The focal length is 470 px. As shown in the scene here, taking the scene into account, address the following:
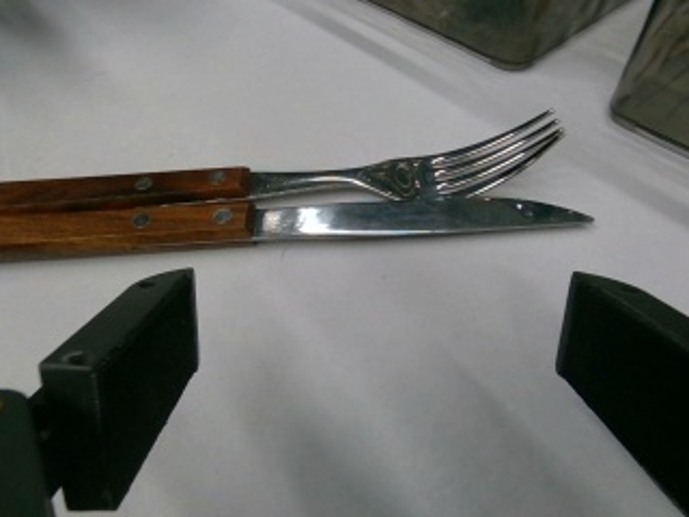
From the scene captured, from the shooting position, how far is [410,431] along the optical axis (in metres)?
0.114

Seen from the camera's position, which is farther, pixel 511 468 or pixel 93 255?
pixel 93 255

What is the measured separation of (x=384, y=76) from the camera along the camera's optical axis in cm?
20.2

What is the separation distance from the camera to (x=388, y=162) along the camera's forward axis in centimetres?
16.5

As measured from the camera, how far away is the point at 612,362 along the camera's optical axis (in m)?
0.079

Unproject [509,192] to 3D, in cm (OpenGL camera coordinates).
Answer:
(5.5, 2.2, -15.9)

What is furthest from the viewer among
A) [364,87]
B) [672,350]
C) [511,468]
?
[364,87]

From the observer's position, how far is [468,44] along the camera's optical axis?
20.7 cm

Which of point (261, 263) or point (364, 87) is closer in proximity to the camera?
point (261, 263)

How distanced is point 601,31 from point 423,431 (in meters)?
0.202

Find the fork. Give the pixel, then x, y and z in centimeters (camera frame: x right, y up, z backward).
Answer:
[392, 177], at (1.6, 2.8, -16.1)

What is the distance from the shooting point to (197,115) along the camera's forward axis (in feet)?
0.648

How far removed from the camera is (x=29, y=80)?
226 mm

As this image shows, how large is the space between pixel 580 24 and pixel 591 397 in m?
0.187

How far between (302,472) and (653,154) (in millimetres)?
158

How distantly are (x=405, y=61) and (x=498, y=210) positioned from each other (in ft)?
0.310

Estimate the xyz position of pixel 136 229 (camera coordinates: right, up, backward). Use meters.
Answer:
(-0.066, 0.009, -0.147)

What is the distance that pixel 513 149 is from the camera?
0.164 meters
